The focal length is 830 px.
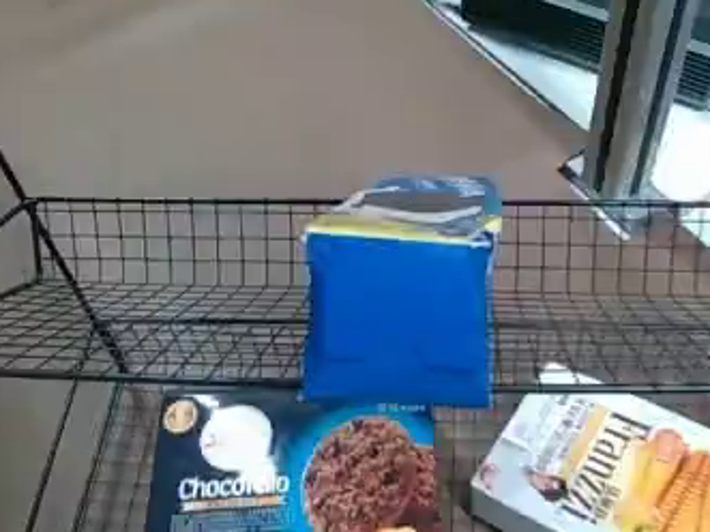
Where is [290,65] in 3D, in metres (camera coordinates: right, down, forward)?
(-0.057, -0.181, 0.766)

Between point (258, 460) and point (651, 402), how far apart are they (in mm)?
248

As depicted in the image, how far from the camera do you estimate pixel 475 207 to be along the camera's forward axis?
0.298 meters

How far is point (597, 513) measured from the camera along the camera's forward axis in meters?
0.425

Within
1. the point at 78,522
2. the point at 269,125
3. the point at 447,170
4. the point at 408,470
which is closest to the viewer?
the point at 408,470

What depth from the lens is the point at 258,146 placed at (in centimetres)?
70.3

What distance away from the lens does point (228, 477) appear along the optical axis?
1.461 ft

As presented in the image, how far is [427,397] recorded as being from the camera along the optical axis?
0.247 meters

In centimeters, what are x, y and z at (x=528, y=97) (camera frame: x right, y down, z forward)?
(14.9, -14.4, 71.1)

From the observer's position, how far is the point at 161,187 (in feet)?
2.233

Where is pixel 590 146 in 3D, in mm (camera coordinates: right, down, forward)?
(173, -87, 602)

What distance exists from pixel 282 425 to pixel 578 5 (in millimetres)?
463

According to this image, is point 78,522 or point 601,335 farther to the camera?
point 601,335

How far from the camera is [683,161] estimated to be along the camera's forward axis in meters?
0.653

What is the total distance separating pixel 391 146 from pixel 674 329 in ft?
0.892

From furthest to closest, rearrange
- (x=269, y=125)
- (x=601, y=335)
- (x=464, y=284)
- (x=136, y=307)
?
(x=269, y=125) > (x=136, y=307) > (x=601, y=335) > (x=464, y=284)

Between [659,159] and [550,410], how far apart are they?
28.4 cm

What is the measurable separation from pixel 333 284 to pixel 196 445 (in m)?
0.248

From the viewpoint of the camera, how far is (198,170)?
2.264ft

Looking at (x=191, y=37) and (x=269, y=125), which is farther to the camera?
(x=191, y=37)

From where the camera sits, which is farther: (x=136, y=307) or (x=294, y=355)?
(x=136, y=307)

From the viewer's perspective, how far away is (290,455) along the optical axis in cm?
45.0

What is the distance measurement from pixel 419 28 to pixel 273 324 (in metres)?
0.359
